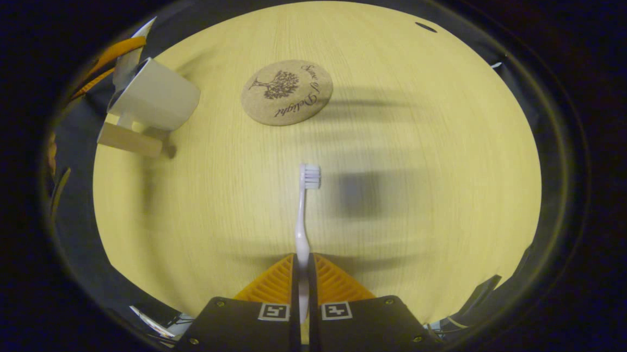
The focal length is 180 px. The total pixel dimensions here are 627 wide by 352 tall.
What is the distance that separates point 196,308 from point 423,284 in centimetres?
24.4

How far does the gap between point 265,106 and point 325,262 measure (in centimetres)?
13.8

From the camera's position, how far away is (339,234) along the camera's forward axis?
115 mm

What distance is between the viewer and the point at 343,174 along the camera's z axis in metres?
0.12

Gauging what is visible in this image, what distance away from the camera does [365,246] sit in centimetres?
11.2

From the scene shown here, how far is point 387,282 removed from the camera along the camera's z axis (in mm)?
106

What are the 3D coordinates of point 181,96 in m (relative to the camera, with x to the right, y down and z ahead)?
(-0.121, -0.093, 0.120)

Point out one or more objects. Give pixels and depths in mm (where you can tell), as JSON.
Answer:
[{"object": "coaster", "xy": [287, 92], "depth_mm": 129}, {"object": "cup", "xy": [154, 97]}, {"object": "toothbrush", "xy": [302, 241], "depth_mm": 116}, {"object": "desktop", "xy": [418, 214], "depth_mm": 111}]

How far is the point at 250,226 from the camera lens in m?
0.12

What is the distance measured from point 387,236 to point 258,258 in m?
0.10

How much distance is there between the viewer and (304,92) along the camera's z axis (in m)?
0.13

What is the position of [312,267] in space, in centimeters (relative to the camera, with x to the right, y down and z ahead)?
(0.1, 6.7, 10.3)

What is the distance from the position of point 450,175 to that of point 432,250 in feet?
0.22

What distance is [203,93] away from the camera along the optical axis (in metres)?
0.15

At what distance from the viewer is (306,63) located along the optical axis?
0.14 meters
